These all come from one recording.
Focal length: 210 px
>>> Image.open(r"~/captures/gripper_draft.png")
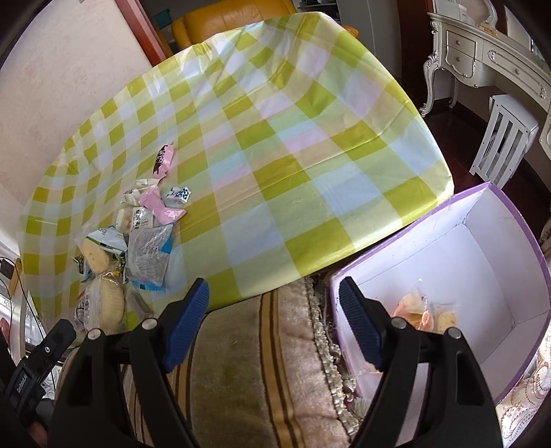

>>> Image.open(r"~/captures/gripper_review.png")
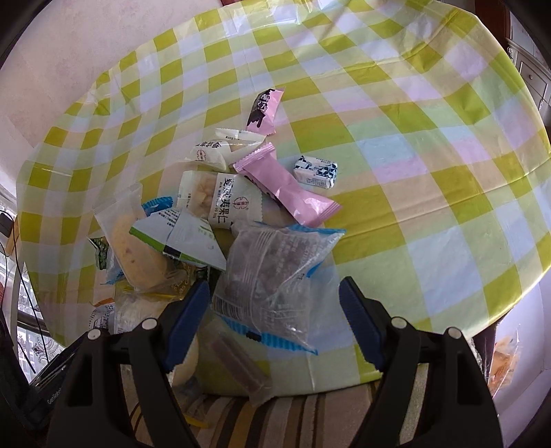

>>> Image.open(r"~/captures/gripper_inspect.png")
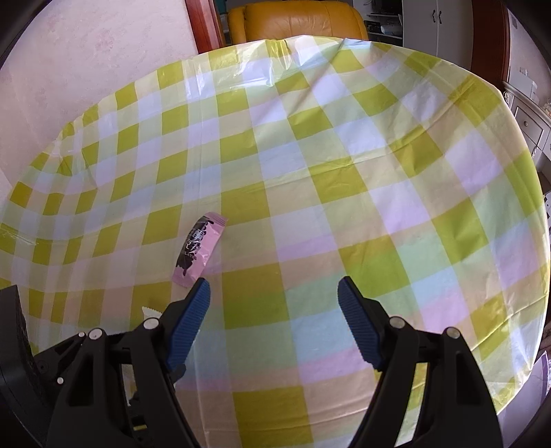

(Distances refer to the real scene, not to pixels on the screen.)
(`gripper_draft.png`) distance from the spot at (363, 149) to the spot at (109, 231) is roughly 13.4in
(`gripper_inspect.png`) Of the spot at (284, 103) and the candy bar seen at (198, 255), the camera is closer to the candy bar seen at (198, 255).
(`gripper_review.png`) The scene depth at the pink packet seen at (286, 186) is 6.0in.
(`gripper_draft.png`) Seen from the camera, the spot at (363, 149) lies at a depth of 9.3in.
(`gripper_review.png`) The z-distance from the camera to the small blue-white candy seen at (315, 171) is 6.4in.
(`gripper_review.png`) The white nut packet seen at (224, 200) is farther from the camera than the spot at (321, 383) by 2.7in.
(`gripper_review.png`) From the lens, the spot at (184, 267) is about 5.7in away.
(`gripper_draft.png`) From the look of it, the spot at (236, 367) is 4.8in from the camera.
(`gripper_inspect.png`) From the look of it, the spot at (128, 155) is 12.8in from the camera.
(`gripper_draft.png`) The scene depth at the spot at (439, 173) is 7.4in.
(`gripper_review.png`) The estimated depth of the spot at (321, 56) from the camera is 10.7in.
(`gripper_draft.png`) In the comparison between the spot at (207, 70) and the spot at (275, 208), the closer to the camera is the spot at (275, 208).
